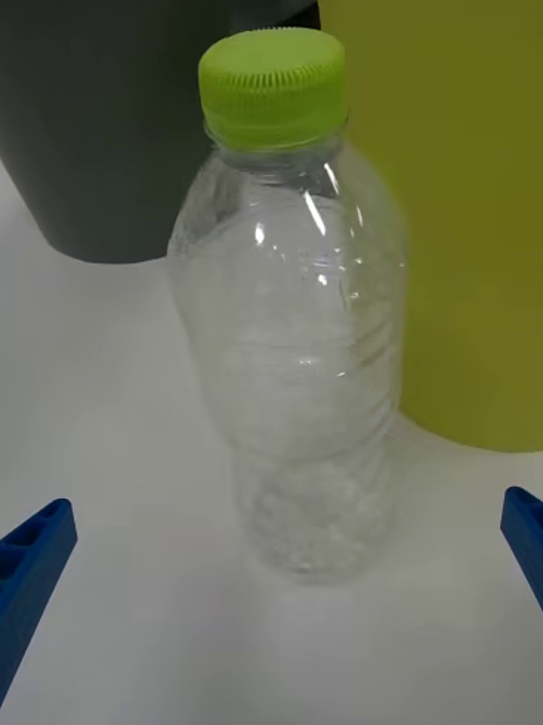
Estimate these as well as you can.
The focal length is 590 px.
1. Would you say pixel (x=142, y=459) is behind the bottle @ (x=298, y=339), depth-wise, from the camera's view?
Yes
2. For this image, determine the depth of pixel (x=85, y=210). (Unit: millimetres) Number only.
379
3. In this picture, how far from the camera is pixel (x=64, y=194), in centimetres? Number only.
37.2
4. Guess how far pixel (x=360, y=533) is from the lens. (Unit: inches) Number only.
10.3
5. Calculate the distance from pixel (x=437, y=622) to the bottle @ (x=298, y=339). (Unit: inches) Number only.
6.1
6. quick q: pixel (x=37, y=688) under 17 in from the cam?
Yes
